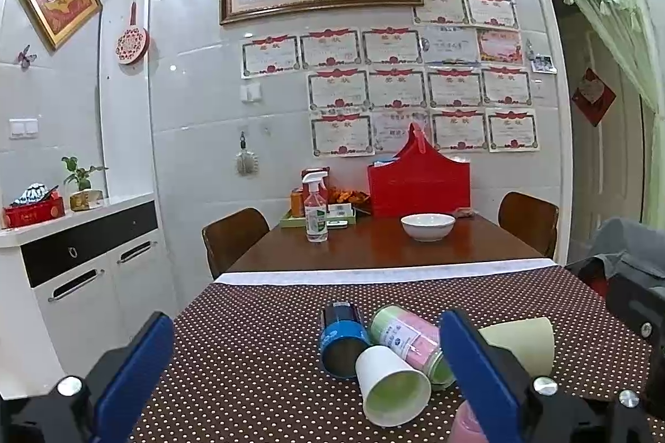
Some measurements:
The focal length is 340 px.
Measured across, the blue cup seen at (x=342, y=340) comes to 7 centimeters.
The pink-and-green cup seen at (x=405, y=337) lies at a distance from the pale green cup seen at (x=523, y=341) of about 15 centimeters.
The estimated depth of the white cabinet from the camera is 112 centimeters.
